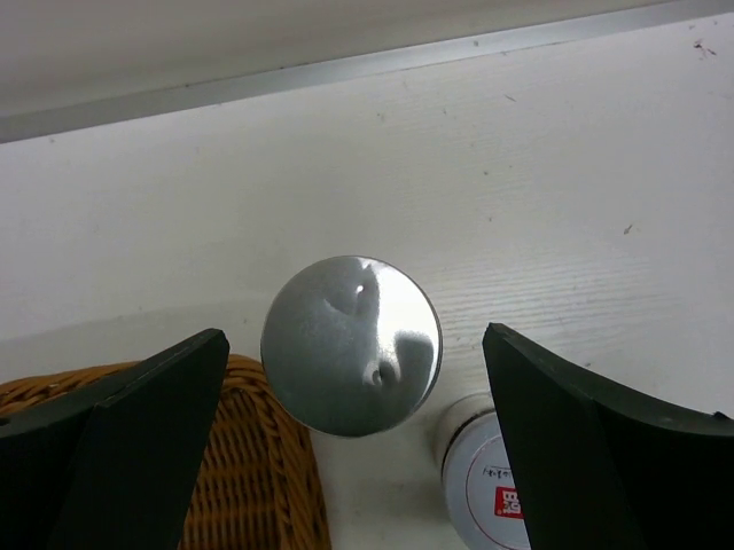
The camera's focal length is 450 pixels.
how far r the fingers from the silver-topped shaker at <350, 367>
0.012 m
